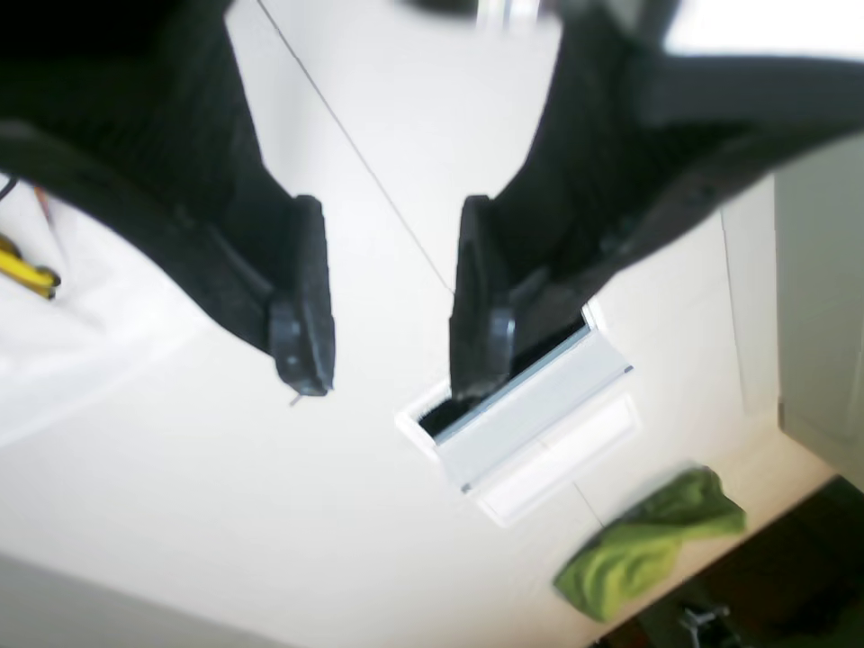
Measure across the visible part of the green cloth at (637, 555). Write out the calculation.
Real size ~ 28.2 cm
Edge pixels: (572, 603), (724, 492)
Size in pixels = sqrt((724 - 572)**2 + (603 - 492)**2) = 188 px
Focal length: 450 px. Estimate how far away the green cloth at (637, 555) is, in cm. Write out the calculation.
Depth = focal length * real size / size in pixels = 450 * 28.2 / 188 = 67.5 cm
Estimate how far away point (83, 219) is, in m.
0.27
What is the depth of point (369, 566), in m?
0.56
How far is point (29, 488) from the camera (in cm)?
34.8
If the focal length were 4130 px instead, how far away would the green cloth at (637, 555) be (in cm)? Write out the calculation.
Depth = focal length * real size / size in pixels = 4130 * 28.2 / 188 = 619.5 cm
